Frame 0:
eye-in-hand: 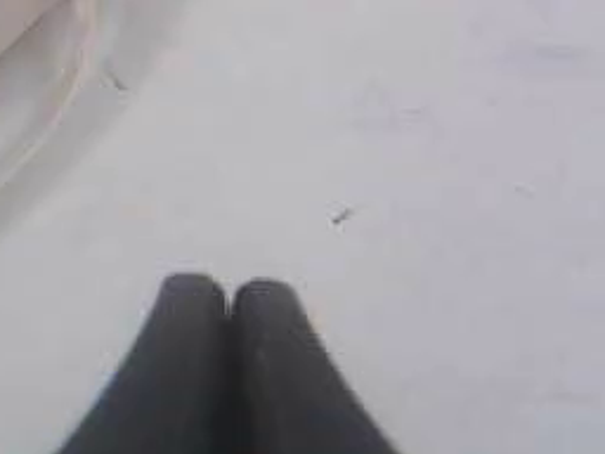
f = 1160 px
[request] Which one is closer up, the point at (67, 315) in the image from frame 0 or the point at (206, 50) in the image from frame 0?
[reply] Weighing the point at (67, 315) in the image from frame 0 against the point at (206, 50) in the image from frame 0 for camera distance, the nearer is the point at (67, 315) in the image from frame 0.
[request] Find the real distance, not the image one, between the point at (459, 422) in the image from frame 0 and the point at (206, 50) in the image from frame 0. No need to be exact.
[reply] The actual distance between the point at (459, 422) in the image from frame 0 and the point at (206, 50) in the image from frame 0 is close to 18cm.
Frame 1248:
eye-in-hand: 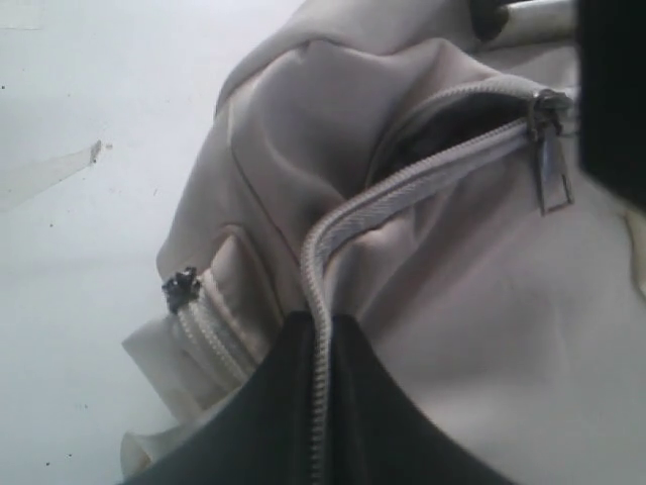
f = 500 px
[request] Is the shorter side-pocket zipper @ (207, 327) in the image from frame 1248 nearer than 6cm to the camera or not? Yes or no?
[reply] No
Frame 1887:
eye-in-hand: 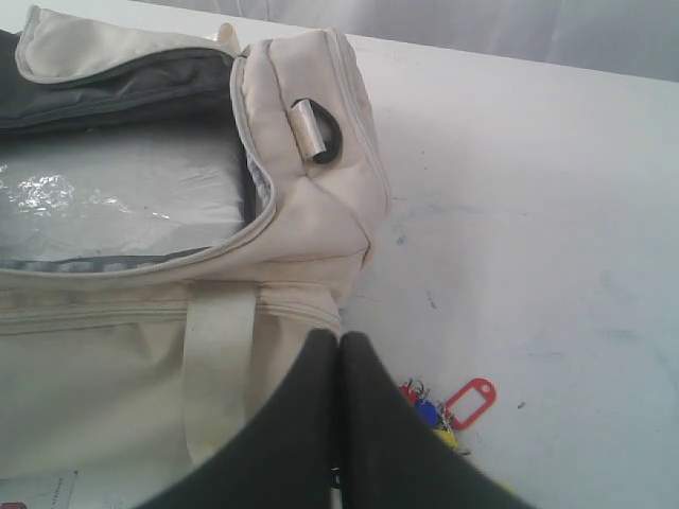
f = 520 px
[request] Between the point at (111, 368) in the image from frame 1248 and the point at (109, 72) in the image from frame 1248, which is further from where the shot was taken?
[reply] Ranking the point at (109, 72) in the image from frame 1248 and the point at (111, 368) in the image from frame 1248 by depth, the farther comes out as the point at (109, 72) in the image from frame 1248.
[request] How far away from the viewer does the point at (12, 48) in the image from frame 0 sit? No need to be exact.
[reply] Along the camera's viewing axis, the point at (12, 48) in the image from frame 0 is 43cm out.
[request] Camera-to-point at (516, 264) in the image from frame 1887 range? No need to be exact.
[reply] The point at (516, 264) in the image from frame 1887 appears at a camera distance of 47cm.
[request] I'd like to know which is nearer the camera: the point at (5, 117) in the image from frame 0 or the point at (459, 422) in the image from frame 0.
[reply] Between the point at (5, 117) in the image from frame 0 and the point at (459, 422) in the image from frame 0, the one closer to the camera is the point at (459, 422) in the image from frame 0.
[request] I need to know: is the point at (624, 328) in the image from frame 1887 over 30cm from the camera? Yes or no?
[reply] Yes
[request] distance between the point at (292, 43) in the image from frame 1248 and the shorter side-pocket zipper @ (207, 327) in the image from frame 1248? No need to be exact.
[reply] As the crow flies, the point at (292, 43) in the image from frame 1248 to the shorter side-pocket zipper @ (207, 327) in the image from frame 1248 is 8cm.
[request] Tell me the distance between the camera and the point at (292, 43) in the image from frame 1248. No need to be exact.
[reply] The point at (292, 43) in the image from frame 1248 is at a depth of 14cm.
